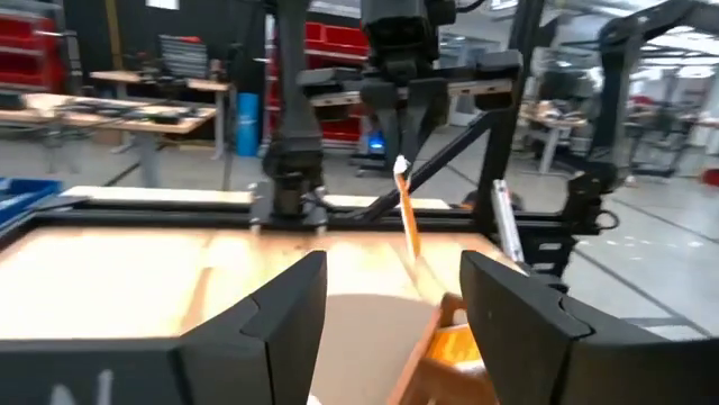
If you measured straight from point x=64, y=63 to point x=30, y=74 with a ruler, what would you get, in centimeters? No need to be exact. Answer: The distance is about 28 centimeters.
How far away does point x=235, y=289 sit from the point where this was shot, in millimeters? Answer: It's roughly 442 millimeters from the lens.
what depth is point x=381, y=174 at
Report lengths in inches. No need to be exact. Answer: Estimated at 150 inches.
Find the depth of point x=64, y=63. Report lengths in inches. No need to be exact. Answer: 129 inches from the camera.
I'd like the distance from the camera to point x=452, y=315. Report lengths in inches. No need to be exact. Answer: I'd estimate 14 inches.
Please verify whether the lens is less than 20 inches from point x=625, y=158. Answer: Nope
